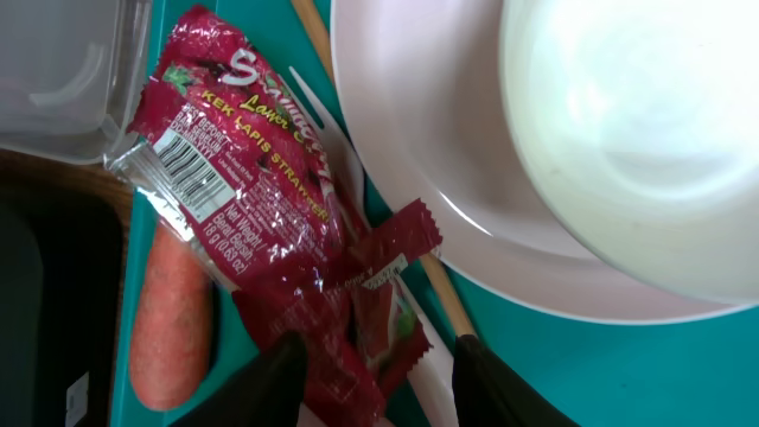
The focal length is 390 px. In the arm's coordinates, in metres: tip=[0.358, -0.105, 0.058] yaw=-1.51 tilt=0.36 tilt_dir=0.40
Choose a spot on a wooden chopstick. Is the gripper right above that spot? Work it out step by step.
Wooden chopstick: at (457, 319)
Spot straight below the gripper: (389, 305)
Offset right in the image ≈ 0.024 m
Offset up in the image ≈ -0.012 m
Image right, in the arm's axes = (cos(yaw), sin(yaw)) = (cos(-1.51), sin(-1.51)) = (0.061, -0.998)
Image up, in the arm's axes = (-sin(yaw), cos(yaw)) = (0.998, 0.061)
Move = offset right × image right + offset up × image up = 0.024 × (0.061, -0.998) + (-0.012) × (0.998, 0.061) = (-0.011, -0.025) m
Goal = tip + move = (0.358, -0.105) + (-0.011, -0.025) = (0.347, -0.130) m
Distance to move = √((-0.011)² + (-0.025)²) = 0.027 m
Lined up (within 0.02 m)? 0.027 ≥ 0.02, so no
